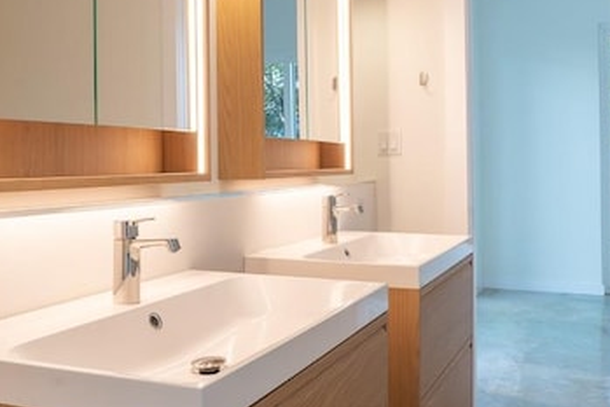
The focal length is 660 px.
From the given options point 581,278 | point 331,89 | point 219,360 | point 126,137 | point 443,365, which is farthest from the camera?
point 581,278

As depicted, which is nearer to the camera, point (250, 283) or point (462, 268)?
point (250, 283)

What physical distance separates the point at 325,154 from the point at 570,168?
315cm

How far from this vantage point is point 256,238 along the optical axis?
6.17 ft

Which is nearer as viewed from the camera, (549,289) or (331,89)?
(331,89)

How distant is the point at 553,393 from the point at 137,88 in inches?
91.5

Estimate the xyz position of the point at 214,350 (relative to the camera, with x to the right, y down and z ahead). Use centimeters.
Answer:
(-18, 29, 133)

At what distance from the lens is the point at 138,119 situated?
148 cm

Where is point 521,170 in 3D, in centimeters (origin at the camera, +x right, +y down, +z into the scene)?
(170, -26, 502)

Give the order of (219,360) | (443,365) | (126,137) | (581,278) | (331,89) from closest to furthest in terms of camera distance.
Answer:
1. (219,360)
2. (126,137)
3. (443,365)
4. (331,89)
5. (581,278)

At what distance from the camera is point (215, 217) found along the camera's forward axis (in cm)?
169

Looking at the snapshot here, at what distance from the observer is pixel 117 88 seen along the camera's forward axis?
1420 mm

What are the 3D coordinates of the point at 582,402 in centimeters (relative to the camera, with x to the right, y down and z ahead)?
(119, 85, 280)

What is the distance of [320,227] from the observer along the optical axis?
224 cm

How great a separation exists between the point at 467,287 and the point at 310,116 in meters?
0.80

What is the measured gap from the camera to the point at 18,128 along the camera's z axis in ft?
3.93

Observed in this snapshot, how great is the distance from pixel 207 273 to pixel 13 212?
1.68ft

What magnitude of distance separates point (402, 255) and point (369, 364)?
0.90m

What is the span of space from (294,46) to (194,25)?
0.53 m

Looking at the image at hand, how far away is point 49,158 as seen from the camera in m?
1.27

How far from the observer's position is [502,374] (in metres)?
3.17

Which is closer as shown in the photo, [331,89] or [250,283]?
[250,283]

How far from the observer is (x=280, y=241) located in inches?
79.4
